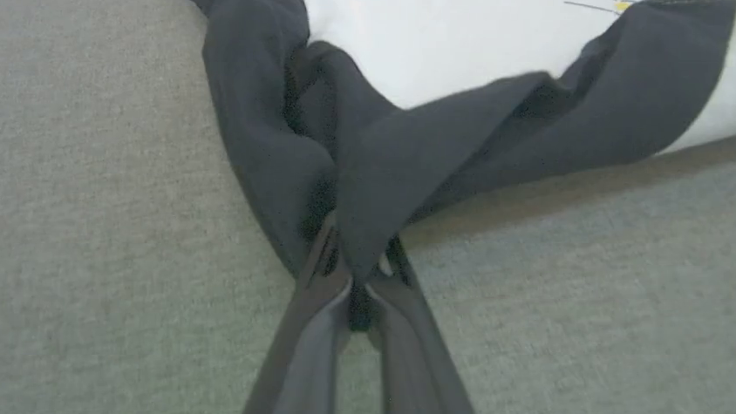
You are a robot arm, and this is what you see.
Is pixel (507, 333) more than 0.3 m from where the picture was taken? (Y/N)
N.
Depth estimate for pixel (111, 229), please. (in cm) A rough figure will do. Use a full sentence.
Along the camera's viewing axis, pixel (111, 229) is 15 cm out.
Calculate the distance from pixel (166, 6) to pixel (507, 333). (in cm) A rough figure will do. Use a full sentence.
The real-world distance between pixel (166, 6) and pixel (507, 333) is approximately 23 cm.
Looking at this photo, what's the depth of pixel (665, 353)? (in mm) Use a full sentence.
The estimated depth of pixel (665, 353) from the camera is 129 mm.
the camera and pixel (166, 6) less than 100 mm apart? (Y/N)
N.
